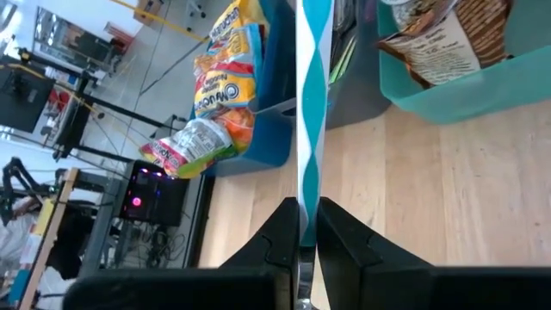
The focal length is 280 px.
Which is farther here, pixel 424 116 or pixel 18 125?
pixel 18 125

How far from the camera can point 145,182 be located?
237.3 cm

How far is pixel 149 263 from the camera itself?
260.0 centimetres

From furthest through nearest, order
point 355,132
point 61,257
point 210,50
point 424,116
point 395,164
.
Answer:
1. point 61,257
2. point 210,50
3. point 355,132
4. point 395,164
5. point 424,116

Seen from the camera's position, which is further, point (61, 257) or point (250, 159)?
point (61, 257)

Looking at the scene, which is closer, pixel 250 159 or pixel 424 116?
pixel 424 116

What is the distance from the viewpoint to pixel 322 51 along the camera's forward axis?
70 mm

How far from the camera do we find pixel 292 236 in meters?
0.07

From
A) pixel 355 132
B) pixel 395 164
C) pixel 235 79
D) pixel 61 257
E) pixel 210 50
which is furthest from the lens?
pixel 61 257

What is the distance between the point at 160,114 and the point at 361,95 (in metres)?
3.86

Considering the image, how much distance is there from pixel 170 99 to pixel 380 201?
147.36 inches

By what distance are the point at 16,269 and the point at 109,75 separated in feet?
11.86

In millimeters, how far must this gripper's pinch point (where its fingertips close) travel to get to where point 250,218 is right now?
276

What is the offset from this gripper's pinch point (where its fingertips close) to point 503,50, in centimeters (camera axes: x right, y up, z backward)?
(11.5, 7.9, -4.4)

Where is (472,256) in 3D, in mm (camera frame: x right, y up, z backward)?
(133, -67, -188)

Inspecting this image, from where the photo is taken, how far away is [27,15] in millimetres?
4008

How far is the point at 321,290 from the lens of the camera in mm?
263

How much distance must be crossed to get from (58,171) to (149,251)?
1.06 m

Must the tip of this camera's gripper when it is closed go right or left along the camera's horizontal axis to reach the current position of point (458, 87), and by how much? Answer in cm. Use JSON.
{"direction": "right", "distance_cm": 10.1}

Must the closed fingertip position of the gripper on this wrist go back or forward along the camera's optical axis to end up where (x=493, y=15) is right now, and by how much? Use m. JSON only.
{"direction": "forward", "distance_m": 0.034}

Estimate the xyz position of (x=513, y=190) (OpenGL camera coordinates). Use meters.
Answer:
(0.157, -0.022, -0.183)

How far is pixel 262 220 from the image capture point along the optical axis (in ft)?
1.17

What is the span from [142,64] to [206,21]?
7.822 ft

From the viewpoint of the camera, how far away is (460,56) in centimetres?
15.9

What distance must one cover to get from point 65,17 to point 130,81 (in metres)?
1.30

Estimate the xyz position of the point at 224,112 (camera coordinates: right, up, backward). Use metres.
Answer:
(-0.077, 0.065, -0.401)

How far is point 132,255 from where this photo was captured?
274.4 centimetres
